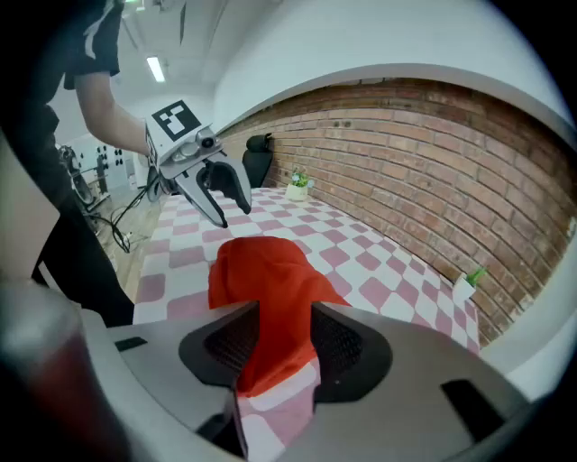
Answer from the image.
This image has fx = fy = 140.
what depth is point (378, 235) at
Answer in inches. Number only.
20.3
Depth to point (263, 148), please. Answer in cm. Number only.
102.8
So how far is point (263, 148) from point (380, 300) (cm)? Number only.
124.0
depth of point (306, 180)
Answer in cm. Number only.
63.5
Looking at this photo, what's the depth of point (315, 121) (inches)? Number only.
26.4
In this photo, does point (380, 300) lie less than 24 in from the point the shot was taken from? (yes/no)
Yes
